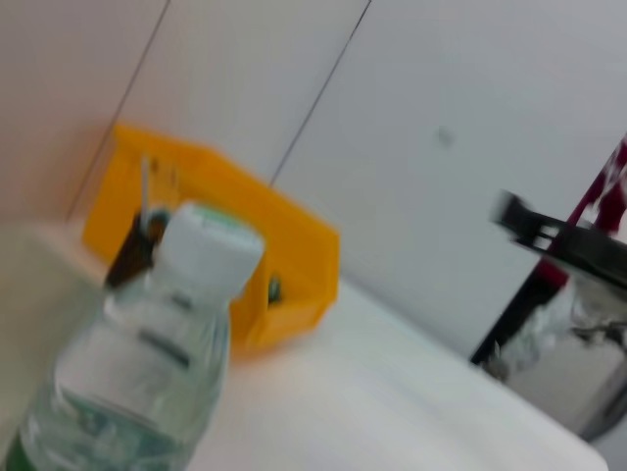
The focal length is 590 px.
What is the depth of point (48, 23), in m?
0.45
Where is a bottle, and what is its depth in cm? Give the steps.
Location: (148, 362)
Opposite edges: (85, 326), (219, 394)
Span in the image = sqrt((219 - 85)^2 + (394 - 326)^2) = 150 px
Real span: about 5.0 cm
Depth = focal length * real span / span in the image = 590 * 5.0 / 150 = 19.7 cm
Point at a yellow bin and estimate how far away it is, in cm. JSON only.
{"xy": [306, 253], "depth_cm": 59.1}
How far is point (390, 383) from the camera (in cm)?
63.3
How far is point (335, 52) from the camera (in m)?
0.90
